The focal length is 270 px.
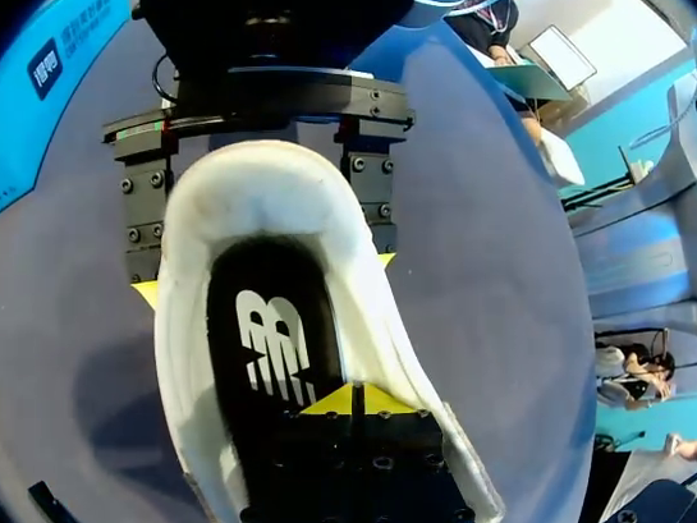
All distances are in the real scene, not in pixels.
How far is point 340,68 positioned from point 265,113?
0.035 meters

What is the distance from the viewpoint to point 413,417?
78 mm

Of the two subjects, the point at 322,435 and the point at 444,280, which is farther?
the point at 444,280

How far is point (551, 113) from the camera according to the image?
181.2 centimetres

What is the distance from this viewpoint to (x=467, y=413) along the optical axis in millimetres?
174

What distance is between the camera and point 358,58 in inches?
9.82

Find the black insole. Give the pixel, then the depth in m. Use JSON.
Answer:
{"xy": [266, 339], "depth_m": 0.105}

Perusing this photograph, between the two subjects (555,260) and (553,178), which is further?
(553,178)

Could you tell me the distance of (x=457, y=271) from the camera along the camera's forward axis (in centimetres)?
20.5

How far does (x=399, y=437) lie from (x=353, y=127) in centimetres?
11.2

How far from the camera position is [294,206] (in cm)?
6.2

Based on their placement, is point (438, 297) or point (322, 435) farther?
point (438, 297)

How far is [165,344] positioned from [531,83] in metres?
1.126

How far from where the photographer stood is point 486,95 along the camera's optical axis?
0.327 m

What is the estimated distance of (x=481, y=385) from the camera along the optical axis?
184 millimetres

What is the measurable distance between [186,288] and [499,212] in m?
0.275

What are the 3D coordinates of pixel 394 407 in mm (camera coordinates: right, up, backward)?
(16, -52, -86)

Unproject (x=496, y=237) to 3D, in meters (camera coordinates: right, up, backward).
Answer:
(0.143, 0.026, -0.234)
